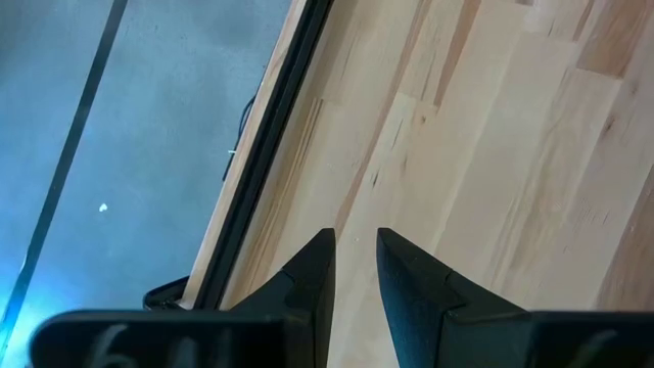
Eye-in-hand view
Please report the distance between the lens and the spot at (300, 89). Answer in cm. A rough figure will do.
36
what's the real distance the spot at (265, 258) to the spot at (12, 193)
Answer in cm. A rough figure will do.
200
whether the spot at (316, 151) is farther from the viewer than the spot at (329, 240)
Yep.
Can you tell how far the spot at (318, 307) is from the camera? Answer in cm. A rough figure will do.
6
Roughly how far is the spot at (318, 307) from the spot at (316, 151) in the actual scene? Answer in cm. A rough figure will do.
30
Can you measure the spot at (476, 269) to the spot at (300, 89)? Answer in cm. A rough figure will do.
25
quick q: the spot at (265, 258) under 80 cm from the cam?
Yep.
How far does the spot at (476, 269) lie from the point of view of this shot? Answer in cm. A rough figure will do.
31
